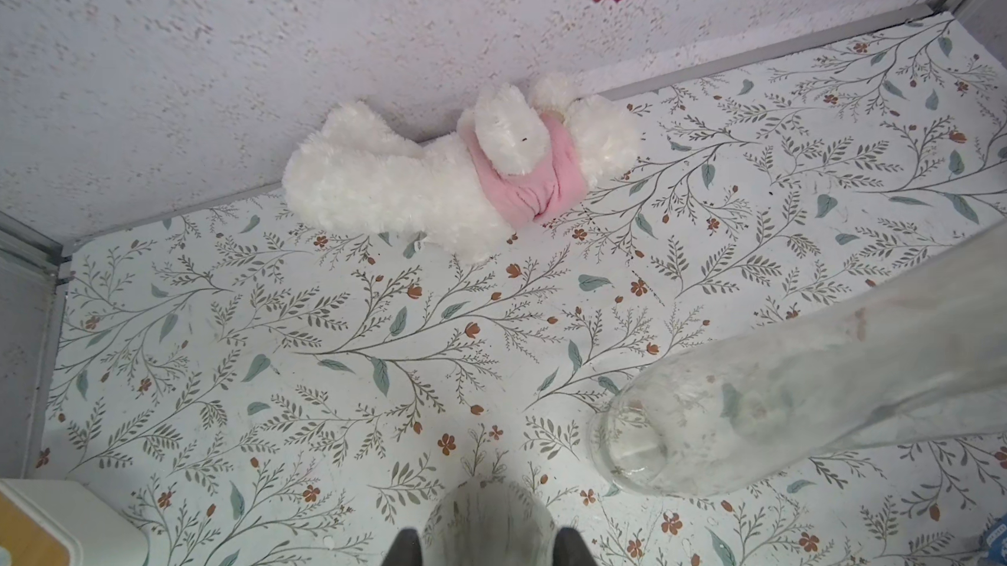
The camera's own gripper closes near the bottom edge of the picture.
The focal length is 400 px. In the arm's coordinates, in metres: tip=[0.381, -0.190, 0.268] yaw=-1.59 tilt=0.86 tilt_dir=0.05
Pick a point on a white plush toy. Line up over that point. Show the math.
White plush toy: at (445, 177)
Spot straight below the gripper: (519, 511)
Offset right in the picture ≈ -0.053 m
Offset up in the picture ≈ 0.241 m
Picture right, in the arm's axes = (cos(yaw), sin(yaw)) = (cos(-1.59), sin(-1.59)) = (-0.019, -1.000)
Picture up, in the arm's axes = (-sin(yaw), cos(yaw)) = (1.000, -0.019)
Move = offset right × picture right + offset up × picture up = -0.053 × (-0.019, -1.000) + 0.241 × (1.000, -0.019) = (0.242, 0.048) m
Target = tip + move = (0.381, -0.190) + (0.242, 0.048) = (0.623, -0.142) m
Distance to move = √(0.242² + 0.048²) = 0.247 m
Lined up to begin with (within 0.02 m)? 0.247 ≥ 0.02, so no
